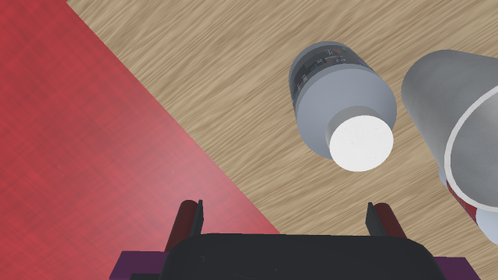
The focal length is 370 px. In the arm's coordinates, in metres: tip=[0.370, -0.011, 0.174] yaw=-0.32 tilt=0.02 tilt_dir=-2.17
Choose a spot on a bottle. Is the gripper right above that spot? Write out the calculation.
Bottle: at (342, 106)
Where the gripper would land: (274, 91)
Error right in the image ~ 0.031 m
Error up in the image ~ 0.023 m, ignoring height (the point only appears below the landing spot because of the viewpoint)
Image right, in the arm's axes = (cos(yaw), sin(yaw)) = (cos(-0.32), sin(-0.32)) = (0.949, -0.315)
Image up, in the arm's axes = (-sin(yaw), cos(yaw)) = (0.315, 0.949)
Move = error right * image right + error up * image up = 0.031 * (0.949, -0.315) + 0.023 * (0.315, 0.949) = (0.037, 0.012) m
Goal = tip + move = (0.370, -0.011) + (0.037, 0.012) = (0.407, 0.001) m
Distance to move = sqrt(0.037**2 + 0.012**2) = 0.039 m
Lined up (within 0.02 m)? 0.039 >= 0.02, so no
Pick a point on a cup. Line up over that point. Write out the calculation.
Cup: at (444, 110)
Where the gripper would land: (274, 91)
Error right in the image ~ 0.089 m
Error up in the image ~ 0.017 m, ignoring height (the point only appears below the landing spot because of the viewpoint)
Image right, in the arm's axes = (cos(yaw), sin(yaw)) = (cos(-0.32), sin(-0.32)) = (0.949, -0.315)
Image up, in the arm's axes = (-sin(yaw), cos(yaw)) = (0.315, 0.949)
Move = error right * image right + error up * image up = 0.089 * (0.949, -0.315) + 0.017 * (0.315, 0.949) = (0.090, -0.012) m
Goal = tip + move = (0.370, -0.011) + (0.090, -0.012) = (0.460, -0.023) m
Distance to move = sqrt(0.090**2 + (-0.012)**2) = 0.091 m
Lined up to begin with (within 0.02 m)? 0.091 >= 0.02, so no
